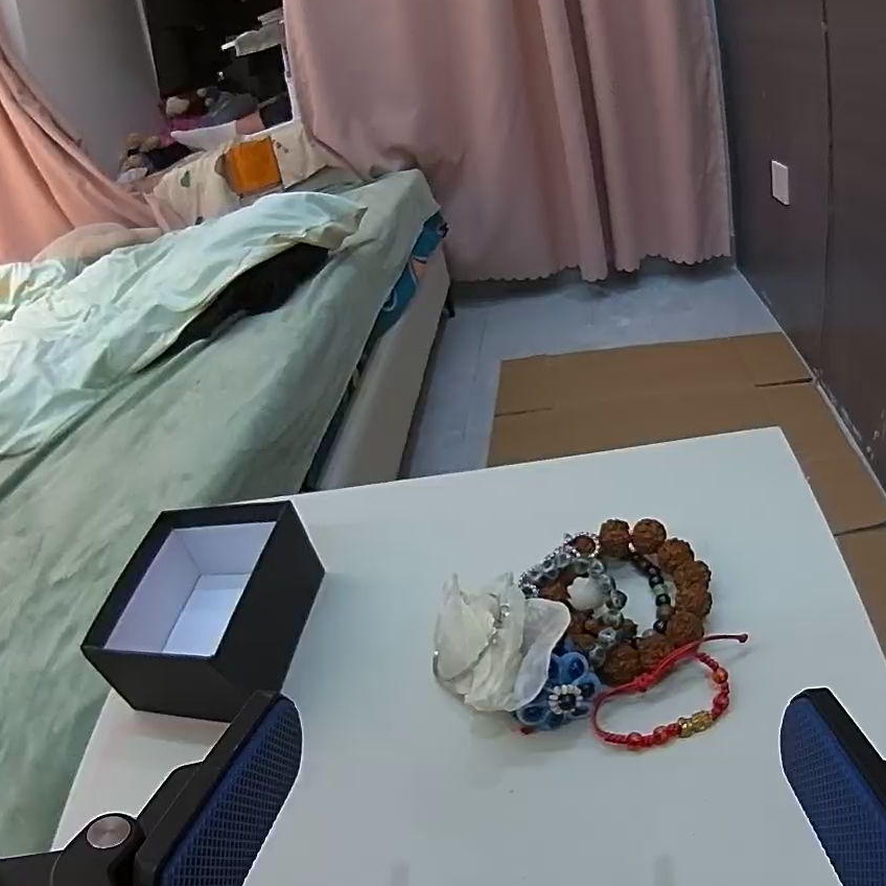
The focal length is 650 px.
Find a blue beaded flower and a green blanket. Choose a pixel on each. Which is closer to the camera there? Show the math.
Blue beaded flower: at (570, 686), depth ≈ 26.6 cm
Green blanket: at (2, 583), depth ≈ 42.9 cm
Compare the depths: 26.6 < 42.9
Answer: blue beaded flower
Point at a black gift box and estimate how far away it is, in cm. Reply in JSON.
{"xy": [200, 625], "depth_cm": 35.6}
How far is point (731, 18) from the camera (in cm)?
113.7
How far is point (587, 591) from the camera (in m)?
0.298
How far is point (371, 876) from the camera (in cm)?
23.3
